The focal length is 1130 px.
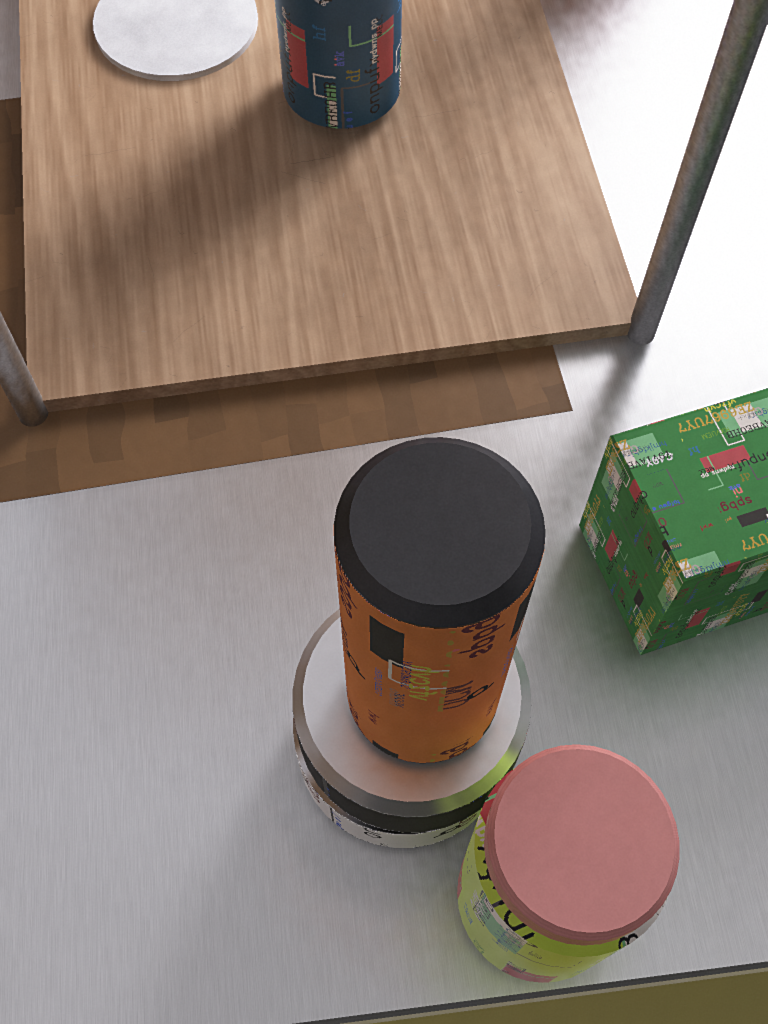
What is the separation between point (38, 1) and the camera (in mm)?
648

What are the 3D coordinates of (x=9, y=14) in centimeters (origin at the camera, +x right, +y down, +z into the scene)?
(-21.8, -28.9, 65.8)

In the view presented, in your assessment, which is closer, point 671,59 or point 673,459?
point 673,459

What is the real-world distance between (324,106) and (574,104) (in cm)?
14.4

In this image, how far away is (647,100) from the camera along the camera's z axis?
0.628 metres

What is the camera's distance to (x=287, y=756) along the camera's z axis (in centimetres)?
45.9

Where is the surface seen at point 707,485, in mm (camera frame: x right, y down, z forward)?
(122, -10, 427)

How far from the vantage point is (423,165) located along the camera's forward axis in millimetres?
591

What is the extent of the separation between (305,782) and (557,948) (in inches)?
5.37

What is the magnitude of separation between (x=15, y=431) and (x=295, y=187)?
190 millimetres

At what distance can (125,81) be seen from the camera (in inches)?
24.36

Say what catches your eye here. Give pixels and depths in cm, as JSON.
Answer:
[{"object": "jar", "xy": [567, 863], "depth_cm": 33.0}]

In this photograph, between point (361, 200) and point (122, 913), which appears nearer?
point (122, 913)

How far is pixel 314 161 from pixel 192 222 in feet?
0.241

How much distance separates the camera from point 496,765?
15.25 inches

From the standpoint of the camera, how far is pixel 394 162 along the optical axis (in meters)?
0.592

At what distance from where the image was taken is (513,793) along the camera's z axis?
33.9 cm
